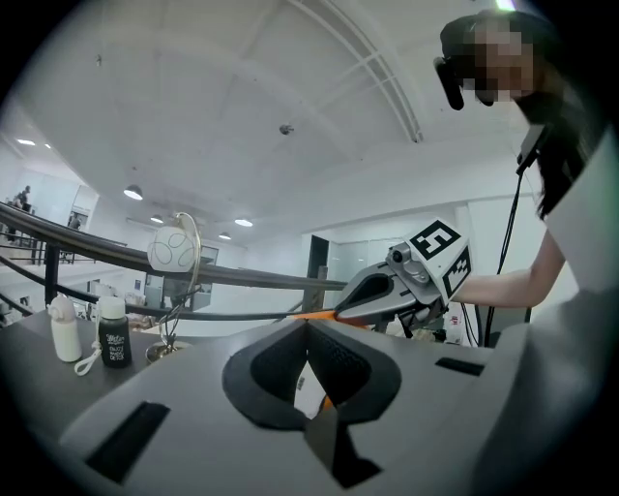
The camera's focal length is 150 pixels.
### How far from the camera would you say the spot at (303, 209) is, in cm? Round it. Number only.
385

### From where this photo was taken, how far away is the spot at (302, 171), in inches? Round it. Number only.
136

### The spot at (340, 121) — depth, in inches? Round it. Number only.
82

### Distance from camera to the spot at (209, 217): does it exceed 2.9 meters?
Yes.

